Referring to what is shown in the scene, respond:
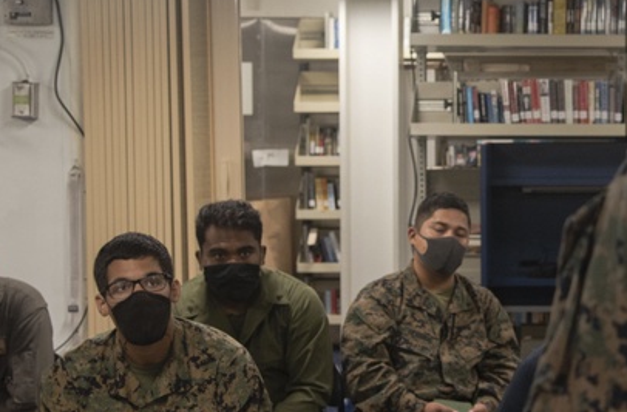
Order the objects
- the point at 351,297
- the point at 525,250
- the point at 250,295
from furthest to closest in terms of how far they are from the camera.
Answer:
the point at 351,297, the point at 525,250, the point at 250,295

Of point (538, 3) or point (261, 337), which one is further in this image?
point (538, 3)

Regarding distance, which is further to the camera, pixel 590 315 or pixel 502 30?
pixel 502 30

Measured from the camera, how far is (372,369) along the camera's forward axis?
4.53 m

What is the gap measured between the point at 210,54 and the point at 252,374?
368 cm

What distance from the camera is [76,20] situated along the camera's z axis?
281 inches

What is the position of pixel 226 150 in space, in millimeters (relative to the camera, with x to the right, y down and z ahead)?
(-455, -294, 7296)

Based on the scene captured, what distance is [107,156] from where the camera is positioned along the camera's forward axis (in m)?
7.13

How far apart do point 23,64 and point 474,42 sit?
7.55 feet

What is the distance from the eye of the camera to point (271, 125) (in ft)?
30.0

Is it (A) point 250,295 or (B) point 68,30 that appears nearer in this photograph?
(A) point 250,295

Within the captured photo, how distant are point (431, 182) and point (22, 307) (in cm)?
302

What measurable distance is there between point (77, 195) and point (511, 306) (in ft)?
7.68

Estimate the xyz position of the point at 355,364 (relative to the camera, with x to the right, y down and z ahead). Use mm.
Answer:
(143, 531, 4567)

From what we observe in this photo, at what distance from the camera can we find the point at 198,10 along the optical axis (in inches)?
283

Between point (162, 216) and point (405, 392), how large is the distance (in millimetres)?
2969

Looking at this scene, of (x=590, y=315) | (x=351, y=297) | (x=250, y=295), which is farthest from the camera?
(x=351, y=297)

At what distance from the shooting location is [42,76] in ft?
23.4

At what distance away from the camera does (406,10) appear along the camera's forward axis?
28.0ft

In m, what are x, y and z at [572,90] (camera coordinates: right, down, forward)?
(1.34, -0.60, 7.01)

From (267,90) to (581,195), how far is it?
129 inches

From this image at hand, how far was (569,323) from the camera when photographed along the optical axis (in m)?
1.07

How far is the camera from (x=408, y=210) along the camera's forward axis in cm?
841
